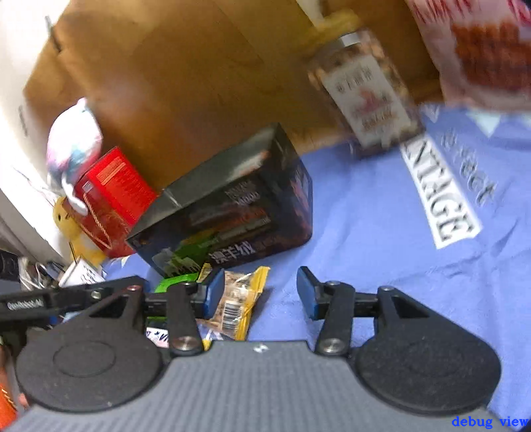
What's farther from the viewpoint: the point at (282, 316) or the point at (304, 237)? The point at (304, 237) is deeper.
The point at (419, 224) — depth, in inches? 6 inches, roughly.
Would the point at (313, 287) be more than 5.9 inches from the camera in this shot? No
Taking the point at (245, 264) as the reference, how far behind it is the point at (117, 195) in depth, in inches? 7 inches more distance.
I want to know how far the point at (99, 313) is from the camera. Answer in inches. Estimated at 3 inches.
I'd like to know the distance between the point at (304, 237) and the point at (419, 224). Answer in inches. Somewhere around 4 inches.
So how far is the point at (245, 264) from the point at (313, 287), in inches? It's about 6 inches.
